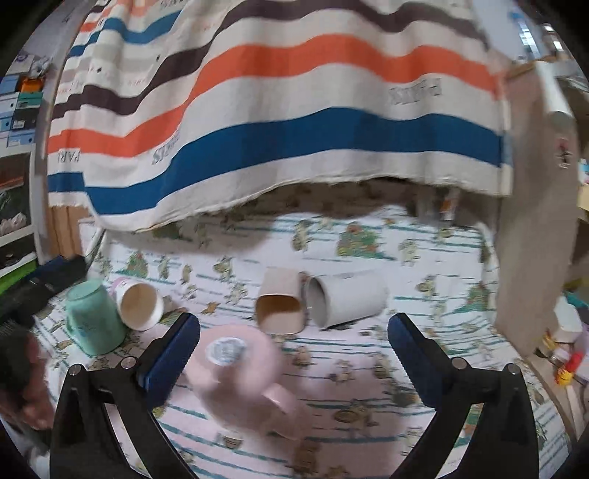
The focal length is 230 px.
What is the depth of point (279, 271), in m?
0.388
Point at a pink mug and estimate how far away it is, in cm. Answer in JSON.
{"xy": [234, 368], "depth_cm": 14.4}
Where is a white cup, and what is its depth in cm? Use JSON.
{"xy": [348, 296], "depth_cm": 31.3}
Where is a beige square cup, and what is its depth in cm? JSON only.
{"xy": [279, 305], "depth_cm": 37.1}
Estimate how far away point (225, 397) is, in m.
0.134
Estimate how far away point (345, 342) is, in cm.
30.1
